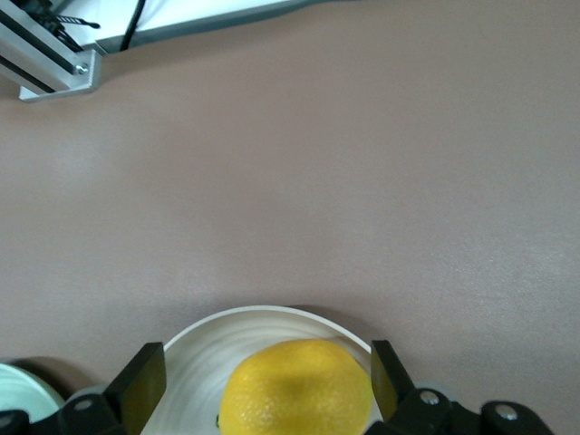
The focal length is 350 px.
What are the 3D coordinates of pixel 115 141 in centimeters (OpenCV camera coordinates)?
(-16.0, -7.0, 31.5)

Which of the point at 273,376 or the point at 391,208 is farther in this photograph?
the point at 391,208

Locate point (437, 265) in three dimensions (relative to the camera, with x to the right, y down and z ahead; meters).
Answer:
(0.095, 0.030, 0.229)

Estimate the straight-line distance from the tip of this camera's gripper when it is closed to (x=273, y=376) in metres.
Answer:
0.028

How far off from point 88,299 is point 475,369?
0.290m

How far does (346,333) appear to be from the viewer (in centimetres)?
21.4

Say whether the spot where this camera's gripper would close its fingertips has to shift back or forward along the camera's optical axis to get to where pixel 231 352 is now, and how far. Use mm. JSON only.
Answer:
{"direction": "forward", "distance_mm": 62}

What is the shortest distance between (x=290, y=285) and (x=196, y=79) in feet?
0.658

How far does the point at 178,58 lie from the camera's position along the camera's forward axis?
32.1cm

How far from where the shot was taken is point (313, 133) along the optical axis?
0.272m

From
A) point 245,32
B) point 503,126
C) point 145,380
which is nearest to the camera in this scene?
point 145,380

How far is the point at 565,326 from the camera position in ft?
0.672

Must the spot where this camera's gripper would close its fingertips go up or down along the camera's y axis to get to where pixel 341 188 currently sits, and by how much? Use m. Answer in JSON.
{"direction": "up", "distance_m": 0.082}

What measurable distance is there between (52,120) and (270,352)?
317 millimetres

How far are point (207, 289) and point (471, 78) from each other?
24.8 centimetres

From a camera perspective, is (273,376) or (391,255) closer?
(273,376)

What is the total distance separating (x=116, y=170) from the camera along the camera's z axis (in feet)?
1.009

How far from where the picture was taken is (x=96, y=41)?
1.130 ft

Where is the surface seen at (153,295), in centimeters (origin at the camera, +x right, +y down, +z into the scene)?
(-10.8, 6.0, 27.3)

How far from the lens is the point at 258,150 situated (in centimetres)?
27.9

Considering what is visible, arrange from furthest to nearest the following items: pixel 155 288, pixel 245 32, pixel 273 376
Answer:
pixel 245 32, pixel 155 288, pixel 273 376

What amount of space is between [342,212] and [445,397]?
160 mm

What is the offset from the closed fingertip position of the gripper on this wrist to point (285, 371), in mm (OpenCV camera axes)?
(7, 19, 18)

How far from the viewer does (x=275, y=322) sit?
0.222m

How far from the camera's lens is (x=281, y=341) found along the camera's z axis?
0.738ft

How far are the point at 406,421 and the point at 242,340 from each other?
0.148 meters

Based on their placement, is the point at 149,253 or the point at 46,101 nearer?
the point at 149,253
